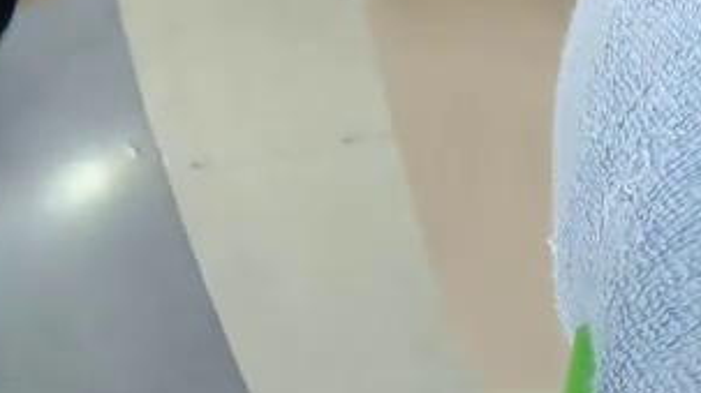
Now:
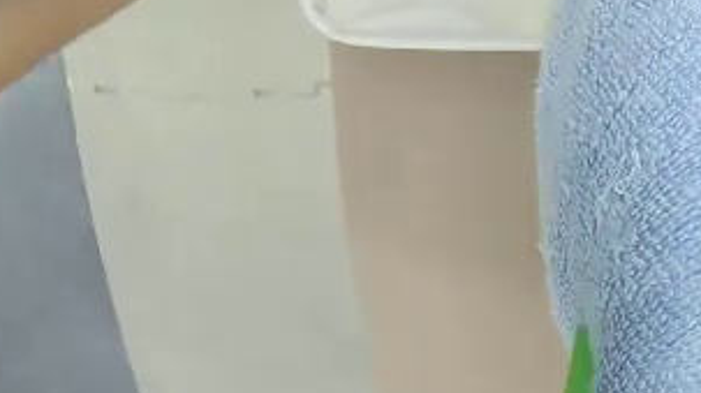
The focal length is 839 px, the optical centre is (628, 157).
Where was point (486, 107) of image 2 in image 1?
[512, 45]
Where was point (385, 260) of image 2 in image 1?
[448, 210]
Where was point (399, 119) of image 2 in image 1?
[437, 72]
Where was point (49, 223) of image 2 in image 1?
[166, 300]
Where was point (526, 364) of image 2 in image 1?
hidden
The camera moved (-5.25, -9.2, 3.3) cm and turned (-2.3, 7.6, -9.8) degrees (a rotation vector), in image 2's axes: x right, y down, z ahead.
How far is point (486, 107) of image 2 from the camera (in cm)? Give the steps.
In image 1: (512, 45)
Lens distortion: small
With the camera's turn undone = (512, 45) rotated by (2.3, -7.6, 9.8) degrees = (420, -21)
Disparity in y = -21 - 107 = -128 px
Pixels from centre = -21 - 157 = -178 px
Depth = (focal length · move down - pixels from centre · move ahead) / disparity = (839 · (-9.2) - (-178) · 3.3) / (-128) = (-7718.8 - (-587.4)) / (-128) = -7131.4 / (-128) = 55.7 cm
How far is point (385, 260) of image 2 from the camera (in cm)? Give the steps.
In image 1: (448, 210)
Lens distortion: too large to triangulate
Depth by eye ≈ 60.3 cm
